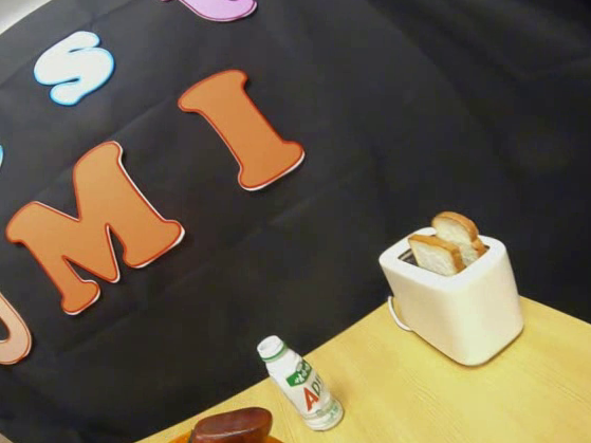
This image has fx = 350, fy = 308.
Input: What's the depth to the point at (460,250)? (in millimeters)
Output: Around 417 millimeters.
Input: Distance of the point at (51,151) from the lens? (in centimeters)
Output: The depth is 62.1 centimeters.
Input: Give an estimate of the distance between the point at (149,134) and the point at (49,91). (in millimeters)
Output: Somewhere around 313 millimeters.
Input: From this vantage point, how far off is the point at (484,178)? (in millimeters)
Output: The depth is 816 millimeters.
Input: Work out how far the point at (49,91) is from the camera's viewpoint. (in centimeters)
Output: Roughly 61.2 centimeters.
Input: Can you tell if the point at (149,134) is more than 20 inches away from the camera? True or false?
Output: True.
